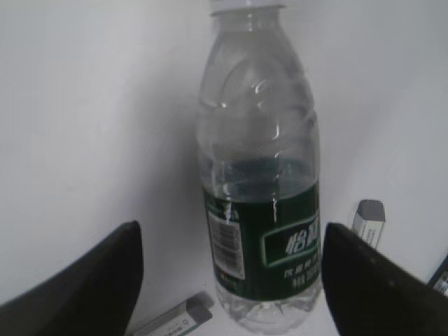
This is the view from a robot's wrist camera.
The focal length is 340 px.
[request] Would the hand remain short of the bottle at (x=257, y=133) following a 9.3 centimeters forward move along its axis? Yes or no?
[reply] No
[request] For a straight-on approach to the bottle at (x=257, y=133), what lateral and vertical repositioning does the gripper need first in cm?
[reply] Right: 1.1 centimeters, then up: 3.2 centimeters
